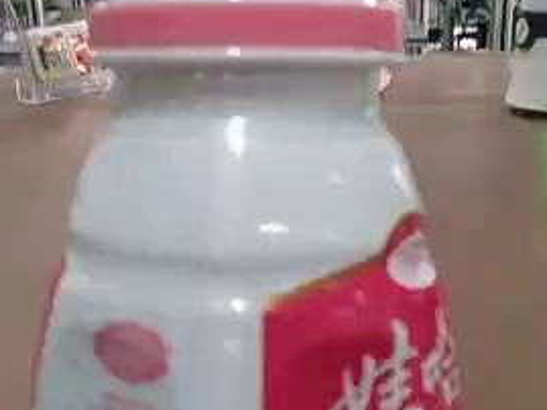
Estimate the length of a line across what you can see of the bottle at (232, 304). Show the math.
True size ≈ 4.8 cm
Opposite edges: (51, 304), (444, 304)
Size in pixels = 444 - 51 = 393 px
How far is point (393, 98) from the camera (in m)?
1.304
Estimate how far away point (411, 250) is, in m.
0.093
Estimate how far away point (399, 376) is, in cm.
8.9
